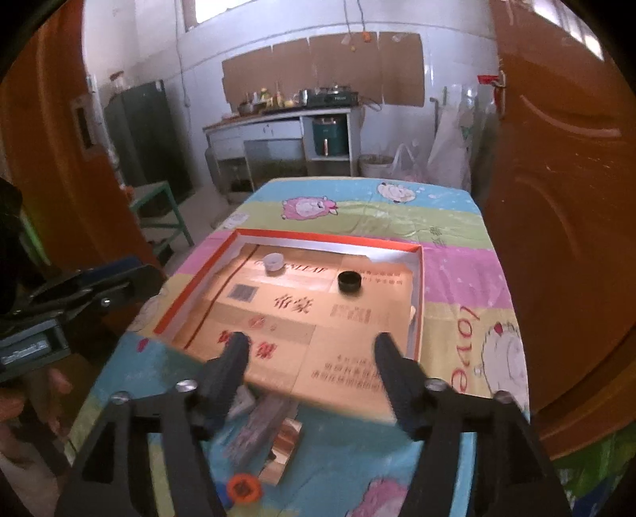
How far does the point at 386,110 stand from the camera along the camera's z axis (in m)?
1.569

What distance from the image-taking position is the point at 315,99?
1.299 meters

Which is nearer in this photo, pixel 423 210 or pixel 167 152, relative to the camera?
pixel 423 210

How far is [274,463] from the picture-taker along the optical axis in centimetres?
15.7

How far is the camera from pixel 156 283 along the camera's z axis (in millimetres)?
121

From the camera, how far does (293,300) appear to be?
11.91 inches

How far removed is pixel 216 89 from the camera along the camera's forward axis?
181.1 centimetres

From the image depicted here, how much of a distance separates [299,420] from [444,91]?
2.170m

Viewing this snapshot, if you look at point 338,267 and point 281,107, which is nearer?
point 338,267

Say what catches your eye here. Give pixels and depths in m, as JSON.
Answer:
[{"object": "tablecloth", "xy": [469, 286], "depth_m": 0.289}]

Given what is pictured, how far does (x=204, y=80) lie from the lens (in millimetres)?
1756

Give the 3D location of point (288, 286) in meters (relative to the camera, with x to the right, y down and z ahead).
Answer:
(-0.033, 0.019, 0.322)

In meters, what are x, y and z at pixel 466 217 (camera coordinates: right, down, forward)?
(0.307, -0.111, 0.418)

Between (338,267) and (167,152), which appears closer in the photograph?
(338,267)

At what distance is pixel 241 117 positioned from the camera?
155.0cm

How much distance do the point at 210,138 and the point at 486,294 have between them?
84.08 inches

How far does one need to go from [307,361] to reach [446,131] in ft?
4.625

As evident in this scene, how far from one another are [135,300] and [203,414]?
8.4cm
